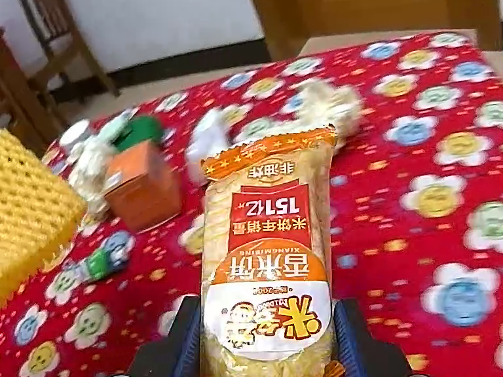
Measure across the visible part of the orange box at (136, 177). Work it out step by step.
True size: about 6.4 cm
Edges: (123, 151), (159, 223)
Apparent size = sqrt((159 - 123)^2 + (223 - 151)^2) = 80 px
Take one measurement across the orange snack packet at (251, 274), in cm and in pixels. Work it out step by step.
True size: about 3.7 cm
Edges: (202, 274), (330, 274)
Apparent size = 330 - 202 = 128 px
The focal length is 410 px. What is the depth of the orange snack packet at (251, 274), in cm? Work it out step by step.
Depth = focal length * true size / apparent size = 410 * 3.7 / 128 = 11.9 cm
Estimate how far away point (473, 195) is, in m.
0.231
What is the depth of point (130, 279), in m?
0.280
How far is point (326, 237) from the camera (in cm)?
12.5
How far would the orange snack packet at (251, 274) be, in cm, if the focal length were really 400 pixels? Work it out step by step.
Depth = focal length * true size / apparent size = 400 * 3.7 / 128 = 11.6 cm
